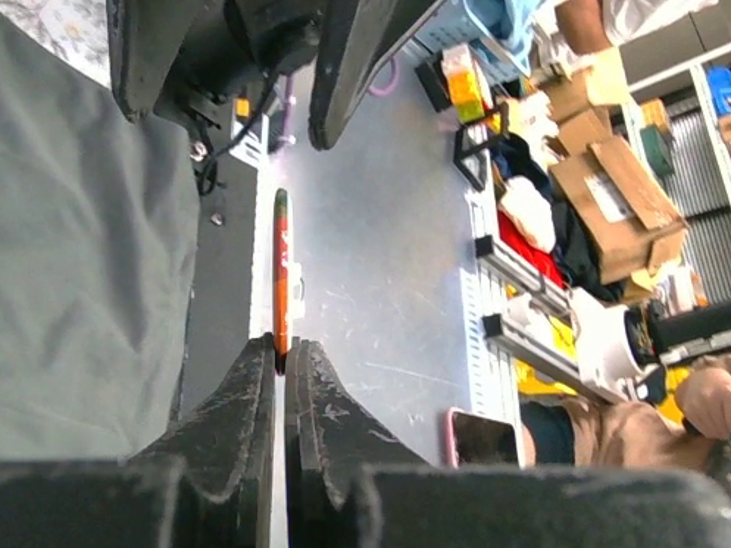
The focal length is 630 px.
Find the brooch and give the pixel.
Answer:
(283,268)

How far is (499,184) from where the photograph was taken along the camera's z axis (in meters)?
1.260

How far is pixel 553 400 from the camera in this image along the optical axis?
3.409ft

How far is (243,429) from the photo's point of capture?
87mm

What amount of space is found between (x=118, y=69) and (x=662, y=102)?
4.661 metres

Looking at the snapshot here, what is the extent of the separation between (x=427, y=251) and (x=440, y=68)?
28.9 cm

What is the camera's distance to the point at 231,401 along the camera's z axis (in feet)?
0.321

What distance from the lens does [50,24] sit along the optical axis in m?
0.404

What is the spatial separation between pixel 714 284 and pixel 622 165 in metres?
2.483

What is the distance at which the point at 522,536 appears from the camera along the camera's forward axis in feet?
0.104

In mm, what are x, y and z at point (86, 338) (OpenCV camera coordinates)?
(-166, 38, 359)

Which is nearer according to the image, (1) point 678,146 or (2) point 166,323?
(2) point 166,323

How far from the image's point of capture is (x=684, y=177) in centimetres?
395.7

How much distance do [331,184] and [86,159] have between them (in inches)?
10.64

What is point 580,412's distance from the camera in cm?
106.3

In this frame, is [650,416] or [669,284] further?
[669,284]

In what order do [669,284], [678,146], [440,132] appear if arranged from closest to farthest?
[440,132] → [669,284] → [678,146]

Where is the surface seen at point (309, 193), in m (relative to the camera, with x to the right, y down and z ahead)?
(-0.053, -0.075, 0.585)
